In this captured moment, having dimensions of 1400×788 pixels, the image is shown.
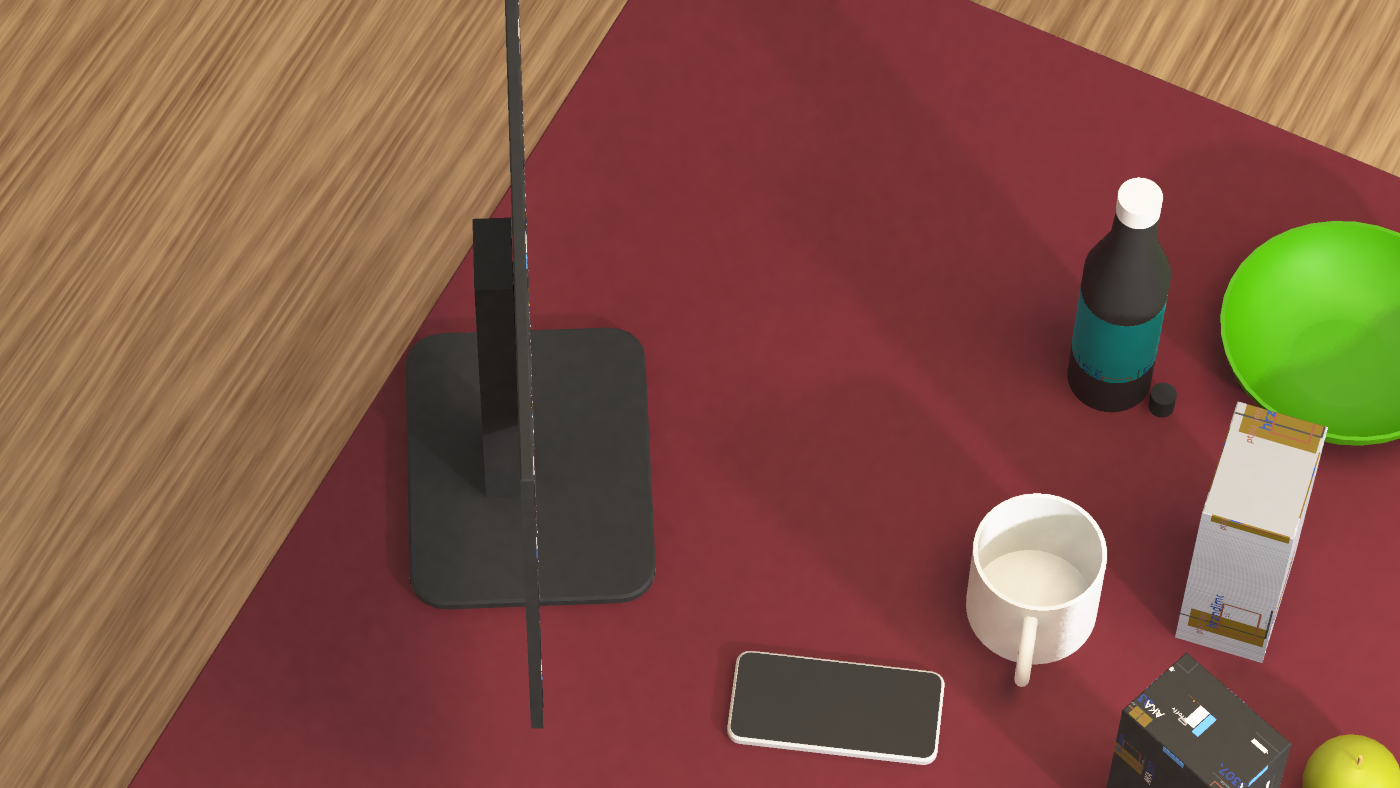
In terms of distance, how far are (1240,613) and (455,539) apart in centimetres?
54.2

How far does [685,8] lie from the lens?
3371 millimetres

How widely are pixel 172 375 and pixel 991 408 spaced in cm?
109.0

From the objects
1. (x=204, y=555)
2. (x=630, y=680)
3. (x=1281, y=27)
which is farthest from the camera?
(x=1281, y=27)

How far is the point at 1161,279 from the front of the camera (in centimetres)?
307.4

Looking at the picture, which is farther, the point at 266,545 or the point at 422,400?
the point at 266,545

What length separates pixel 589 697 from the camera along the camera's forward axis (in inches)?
120.95

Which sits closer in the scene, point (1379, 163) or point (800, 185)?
point (800, 185)

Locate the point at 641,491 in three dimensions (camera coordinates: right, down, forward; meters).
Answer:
(-0.041, 0.068, 3.145)

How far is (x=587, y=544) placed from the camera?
3.122m

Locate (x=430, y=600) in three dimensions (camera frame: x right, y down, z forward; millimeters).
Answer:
(-185, 142, 3099)

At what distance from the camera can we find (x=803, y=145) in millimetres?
3309

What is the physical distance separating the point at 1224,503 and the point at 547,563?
18.82 inches

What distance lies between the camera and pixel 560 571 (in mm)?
3111

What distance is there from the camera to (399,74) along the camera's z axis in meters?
4.219

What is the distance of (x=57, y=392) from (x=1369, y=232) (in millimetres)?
1335

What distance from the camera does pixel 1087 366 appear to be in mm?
3157
